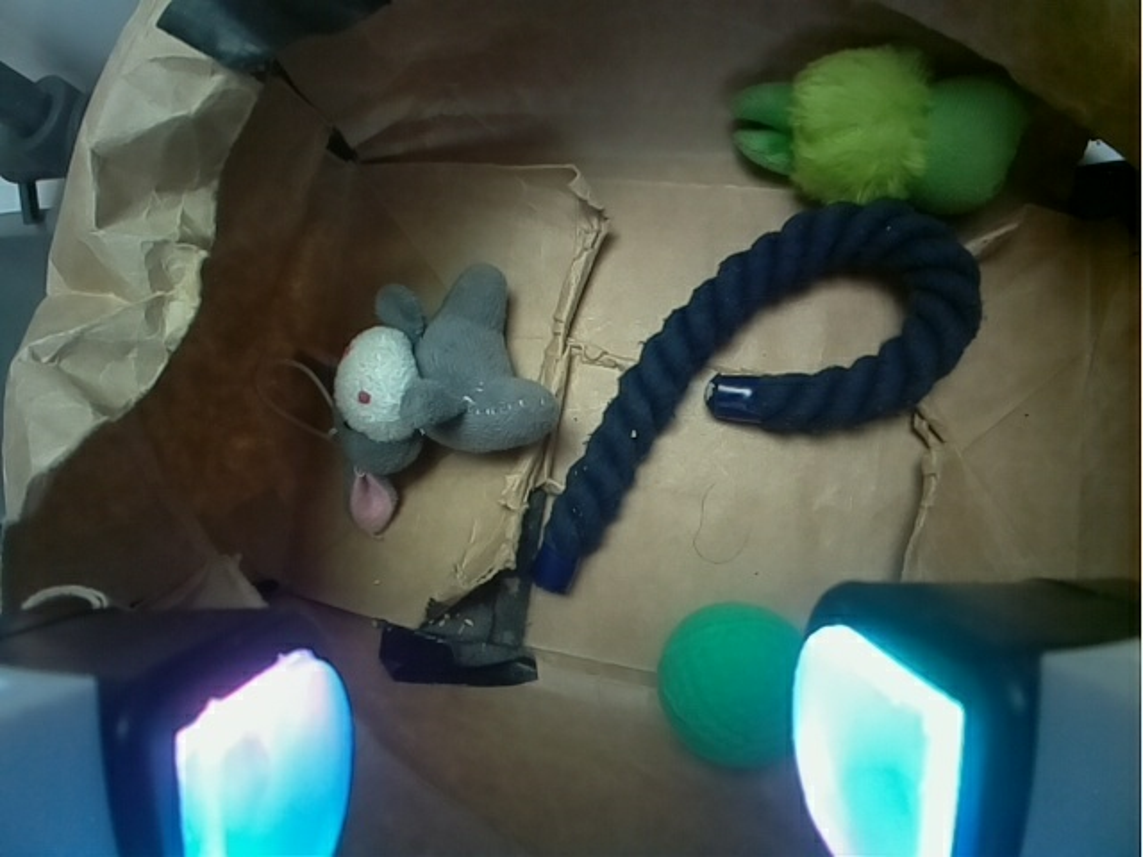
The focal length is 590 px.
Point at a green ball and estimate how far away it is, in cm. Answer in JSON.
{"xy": [729, 682], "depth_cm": 14.3}
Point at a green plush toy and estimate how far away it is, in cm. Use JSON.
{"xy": [886, 125], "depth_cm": 14.8}
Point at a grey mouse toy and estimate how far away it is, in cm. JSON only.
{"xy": [429, 386], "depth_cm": 15.2}
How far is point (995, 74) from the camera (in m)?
0.139
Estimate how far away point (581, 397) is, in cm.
18.5
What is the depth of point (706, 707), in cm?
14.4
